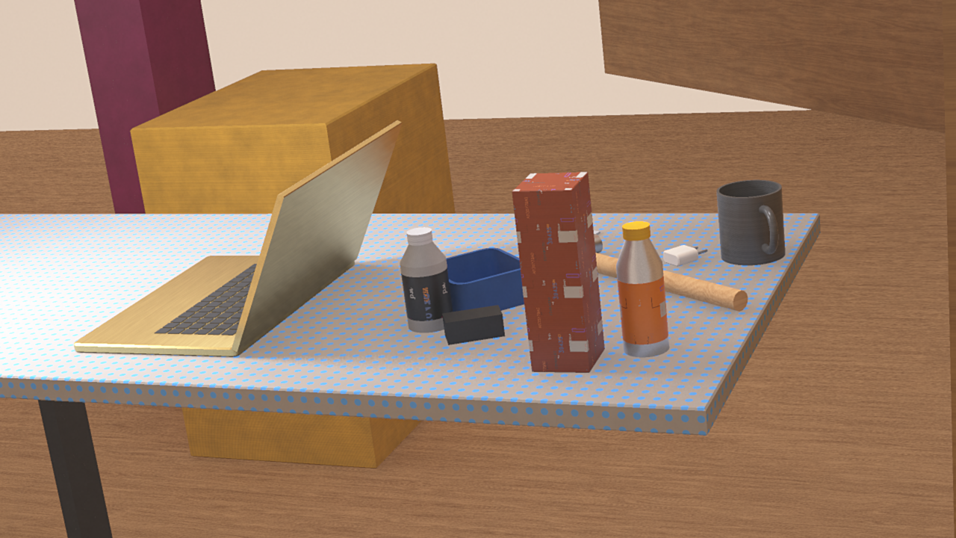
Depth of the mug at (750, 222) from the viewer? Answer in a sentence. It's 195 cm away.
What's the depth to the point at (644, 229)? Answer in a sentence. The depth is 168 cm.
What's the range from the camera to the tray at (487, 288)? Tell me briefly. Estimated at 189 cm.
